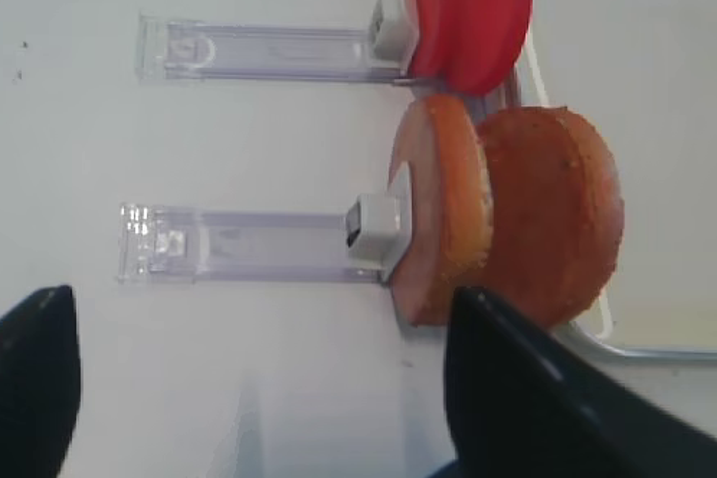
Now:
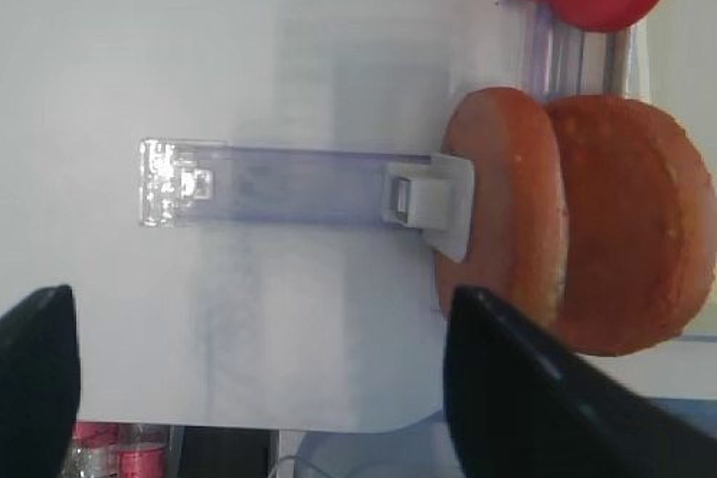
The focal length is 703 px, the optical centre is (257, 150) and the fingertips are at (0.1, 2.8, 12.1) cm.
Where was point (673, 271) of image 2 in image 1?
[584, 192]
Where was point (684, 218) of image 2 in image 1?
[580, 147]
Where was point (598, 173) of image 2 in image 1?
[512, 158]
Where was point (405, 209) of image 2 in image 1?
[357, 226]
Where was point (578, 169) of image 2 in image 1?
[497, 167]
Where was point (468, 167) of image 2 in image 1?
[405, 171]
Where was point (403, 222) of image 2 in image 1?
[357, 241]
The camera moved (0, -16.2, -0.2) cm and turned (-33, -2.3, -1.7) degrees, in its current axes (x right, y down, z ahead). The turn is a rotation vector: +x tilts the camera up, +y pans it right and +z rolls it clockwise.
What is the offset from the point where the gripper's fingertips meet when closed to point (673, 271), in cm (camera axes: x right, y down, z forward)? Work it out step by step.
In image 1: (584, 192)
Lens distortion: small
Corrected for the turn = (584, 192) rotated by (33, 2.3, 1.7) degrees = (675, -240)
Parallax in y = -240 - 271 = -511 px
Pixels from centre = -240 - 150 = -390 px
Depth = (focal length × move down - pixels from centre × move ahead) / parallax = (703 × (-16.2) - (-390) × (-0.2)) / (-511) = (-11388.6 - 78) / (-511) = -11466.6 / (-511) = 22.4 cm
Right of the camera ≈ 13.0 cm
Down from the camera ≈ 3.8 cm
Offset = (right, down, depth) - fingertips = (13.0, 3.8, 22.4) - (0.1, 2.8, 12.1) = (12.9, 1.0, 10.3) cm
Between the fingers? no
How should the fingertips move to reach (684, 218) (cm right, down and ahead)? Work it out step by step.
In image 1: (580, 147)
Lens distortion: small
Corrected for the turn = (580, 147) rotated by (33, 2.3, 1.7) degrees = (689, -303)
Parallax in y = -303 - 218 = -521 px
Pixels from centre = -303 - 150 = -453 px
Depth = (focal length × move down - pixels from centre × move ahead) / parallax = (703 × (-16.2) - (-453) × (-0.2)) / (-521) = (-11388.6 - 90.6) / (-521) = -11479.2 / (-521) = 22.0 cm
Right of the camera ≈ 13.1 cm
Down from the camera ≈ 2.1 cm
Offset = (right, down, depth) - fingertips = (13.1, 2.1, 22.0) - (0.1, 2.8, 12.1) = (13.0, -0.7, 9.9) cm
Between the fingers? no
